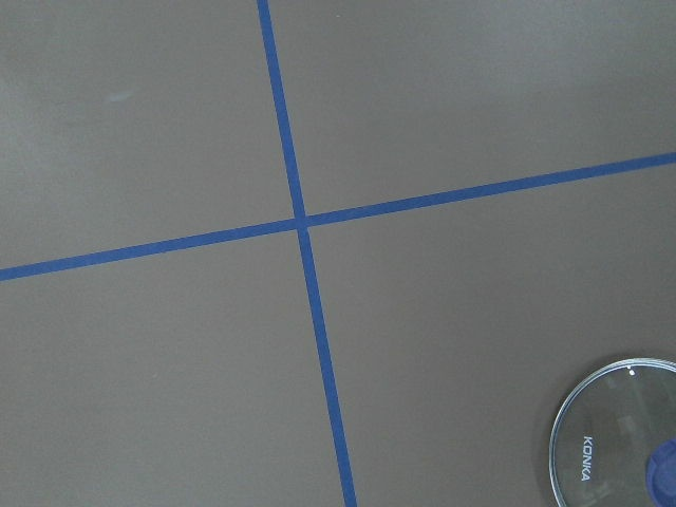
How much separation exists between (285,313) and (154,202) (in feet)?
0.509

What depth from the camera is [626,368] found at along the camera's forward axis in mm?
434

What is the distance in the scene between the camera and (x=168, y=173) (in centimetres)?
44.6

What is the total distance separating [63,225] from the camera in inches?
17.31

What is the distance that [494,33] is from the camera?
0.464 meters

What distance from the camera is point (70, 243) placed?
17.27 inches

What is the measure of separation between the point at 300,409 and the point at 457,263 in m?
0.191

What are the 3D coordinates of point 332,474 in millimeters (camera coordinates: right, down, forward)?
(-5, 190, 426)

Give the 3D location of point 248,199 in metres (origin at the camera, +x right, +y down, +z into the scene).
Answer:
(-0.081, -0.051, 0.445)

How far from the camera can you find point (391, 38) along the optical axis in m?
0.461

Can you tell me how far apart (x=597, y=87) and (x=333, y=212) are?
0.908 feet

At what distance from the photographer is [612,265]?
1.465 ft

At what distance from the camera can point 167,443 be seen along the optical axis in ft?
1.395

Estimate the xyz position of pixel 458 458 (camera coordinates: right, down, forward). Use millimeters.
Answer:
(106, 178, 429)

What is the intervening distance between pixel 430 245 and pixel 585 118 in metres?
0.190

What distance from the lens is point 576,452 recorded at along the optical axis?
0.429 m

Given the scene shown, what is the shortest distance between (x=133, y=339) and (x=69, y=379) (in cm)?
6.5

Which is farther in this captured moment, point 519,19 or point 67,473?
point 519,19

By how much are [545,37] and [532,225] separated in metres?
0.181

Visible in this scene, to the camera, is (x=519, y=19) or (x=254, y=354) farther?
(x=519, y=19)
